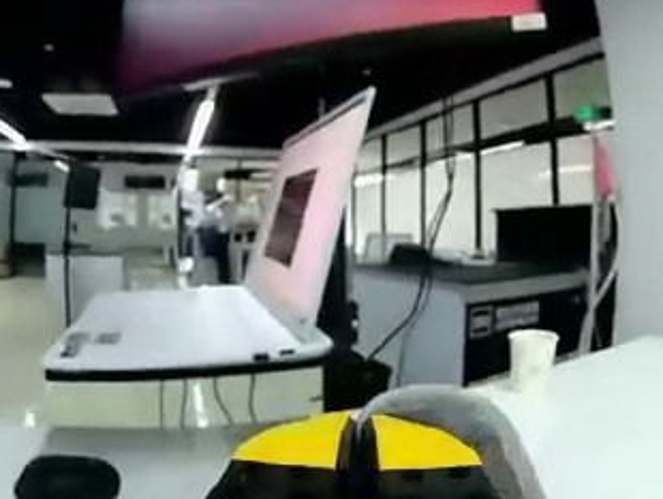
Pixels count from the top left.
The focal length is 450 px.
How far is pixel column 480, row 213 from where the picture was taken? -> 431.4 cm
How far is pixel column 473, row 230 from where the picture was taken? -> 437.1 cm
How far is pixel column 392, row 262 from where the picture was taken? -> 291.2 cm
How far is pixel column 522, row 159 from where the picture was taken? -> 378.2 cm
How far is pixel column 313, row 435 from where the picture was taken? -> 9.7 cm
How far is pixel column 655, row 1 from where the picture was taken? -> 186.9 cm
